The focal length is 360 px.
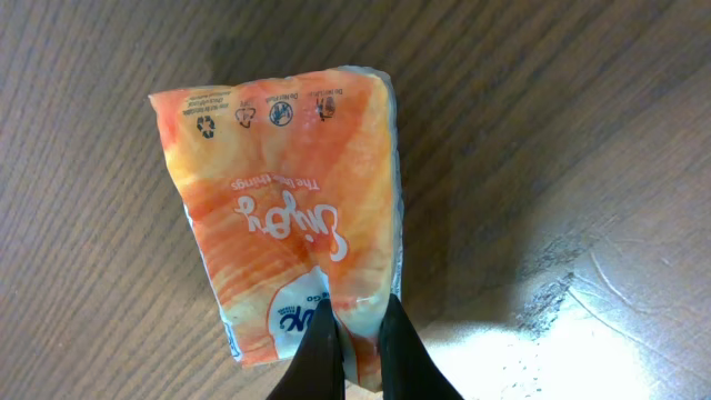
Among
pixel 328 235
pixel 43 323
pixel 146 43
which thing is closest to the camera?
pixel 328 235

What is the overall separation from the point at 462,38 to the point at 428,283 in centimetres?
6.6

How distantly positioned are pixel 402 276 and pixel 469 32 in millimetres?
67

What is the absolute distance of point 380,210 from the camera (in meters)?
0.077

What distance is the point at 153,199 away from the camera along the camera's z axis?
4.80 inches

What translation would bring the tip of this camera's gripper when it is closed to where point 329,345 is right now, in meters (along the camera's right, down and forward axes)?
(-0.004, -0.006, -0.023)

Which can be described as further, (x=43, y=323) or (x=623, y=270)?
(x=43, y=323)

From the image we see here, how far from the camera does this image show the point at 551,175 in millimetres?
91

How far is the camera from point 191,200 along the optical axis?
0.087 m

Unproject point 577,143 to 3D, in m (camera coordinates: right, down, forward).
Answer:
(0.056, -0.013, 0.088)

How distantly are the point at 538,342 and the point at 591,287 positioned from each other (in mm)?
21

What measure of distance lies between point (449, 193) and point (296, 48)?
0.059m

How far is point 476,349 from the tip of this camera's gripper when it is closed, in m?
0.038

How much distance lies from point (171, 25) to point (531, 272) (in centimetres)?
12.7

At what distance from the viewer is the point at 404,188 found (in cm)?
10.0

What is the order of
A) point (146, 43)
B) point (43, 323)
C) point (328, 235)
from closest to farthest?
point (328, 235) → point (146, 43) → point (43, 323)

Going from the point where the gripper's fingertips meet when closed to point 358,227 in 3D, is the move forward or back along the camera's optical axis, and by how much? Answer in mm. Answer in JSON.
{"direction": "back", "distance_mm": 17}

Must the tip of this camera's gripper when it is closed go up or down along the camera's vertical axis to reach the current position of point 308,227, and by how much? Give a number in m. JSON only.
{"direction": "up", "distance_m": 0.028}

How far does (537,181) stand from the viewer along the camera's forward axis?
0.301 ft

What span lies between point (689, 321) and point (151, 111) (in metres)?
0.162

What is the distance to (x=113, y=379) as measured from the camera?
14.2cm

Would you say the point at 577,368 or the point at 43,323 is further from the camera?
the point at 43,323

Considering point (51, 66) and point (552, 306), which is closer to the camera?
point (552, 306)

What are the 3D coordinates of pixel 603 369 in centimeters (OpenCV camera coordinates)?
(6.8, 4.6, 9.6)

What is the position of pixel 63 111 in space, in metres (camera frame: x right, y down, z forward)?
(-0.101, -0.030, 0.125)

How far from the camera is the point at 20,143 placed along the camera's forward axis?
0.132 metres

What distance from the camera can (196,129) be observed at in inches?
3.19
